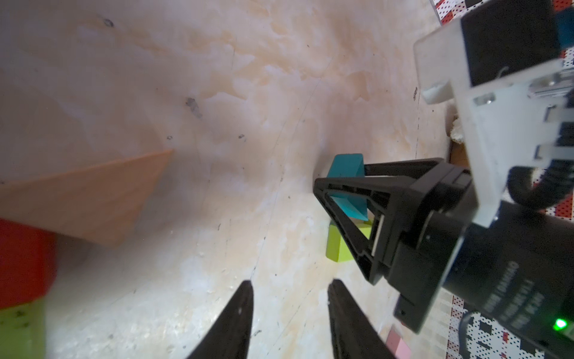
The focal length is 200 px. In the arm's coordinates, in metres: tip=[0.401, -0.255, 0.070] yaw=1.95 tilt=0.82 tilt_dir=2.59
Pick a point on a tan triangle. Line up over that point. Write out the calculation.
Tan triangle: at (86, 203)
Where the gripper would land: (238, 256)
Error right in the picture ≈ -0.069 m
Error up in the picture ≈ 0.043 m
Picture right, in the arm's axes = (cos(yaw), sin(yaw)) = (cos(1.95), sin(1.95)) = (-0.370, 0.929)
Picture up, in the arm's axes = (-sin(yaw), cos(yaw)) = (-0.929, -0.370)
Move = error right × picture right + error up × picture up = -0.069 × (-0.370, 0.929) + 0.043 × (-0.929, -0.370) = (-0.014, -0.080) m
New position = tip + move = (0.401, -0.255) + (-0.014, -0.080) = (0.387, -0.335) m
Length of the move = √((-0.014)² + (-0.080)²) = 0.081 m
Lined up already (within 0.02 m)? 0.081 ≥ 0.02, so no
